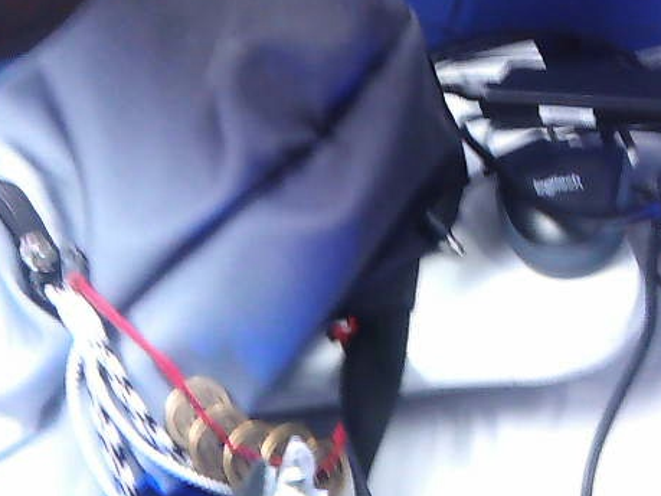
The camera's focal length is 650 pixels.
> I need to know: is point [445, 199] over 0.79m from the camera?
No
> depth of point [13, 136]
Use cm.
About 33.5cm
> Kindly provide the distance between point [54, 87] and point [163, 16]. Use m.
About 0.063m
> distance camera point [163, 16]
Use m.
About 0.320m
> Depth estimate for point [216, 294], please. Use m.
About 0.250m
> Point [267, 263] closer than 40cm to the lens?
Yes
